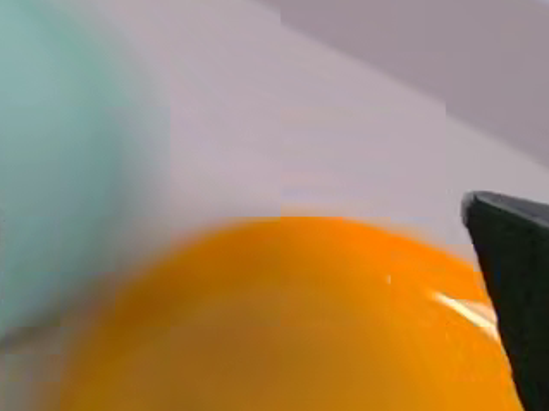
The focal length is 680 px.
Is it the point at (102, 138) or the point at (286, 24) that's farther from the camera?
the point at (286, 24)

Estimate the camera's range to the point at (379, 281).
25.2 centimetres

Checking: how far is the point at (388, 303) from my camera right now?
24.9 centimetres

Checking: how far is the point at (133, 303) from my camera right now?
19.8 centimetres

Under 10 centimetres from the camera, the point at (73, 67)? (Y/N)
N

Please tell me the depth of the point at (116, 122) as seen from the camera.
23.7 centimetres

